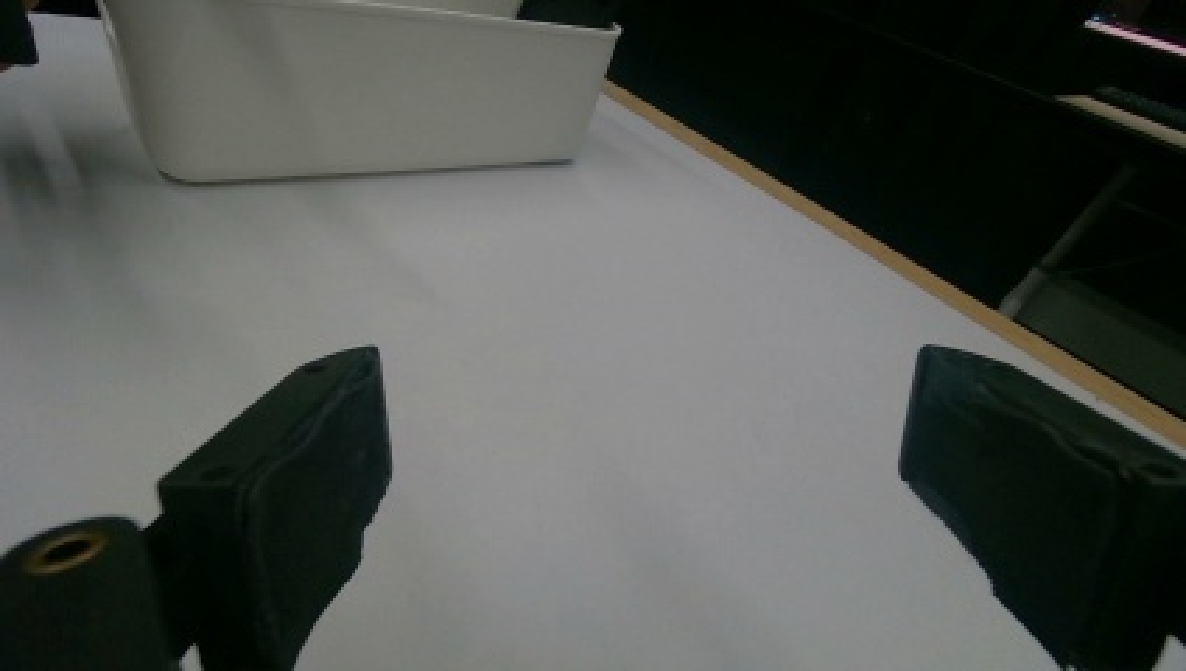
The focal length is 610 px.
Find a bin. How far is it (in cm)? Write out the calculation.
Location: (351, 90)
Edges: (124, 92), (599, 92)
Apparent span = 599 - 124 = 475 px
Real span ≈ 26.2 cm
Distance from the camera = focal length · real span / apparent span = 610 · 26.2 / 475 = 33.6 cm
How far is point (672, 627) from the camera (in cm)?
18.7
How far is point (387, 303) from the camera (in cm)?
27.0
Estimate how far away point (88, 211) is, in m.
0.266
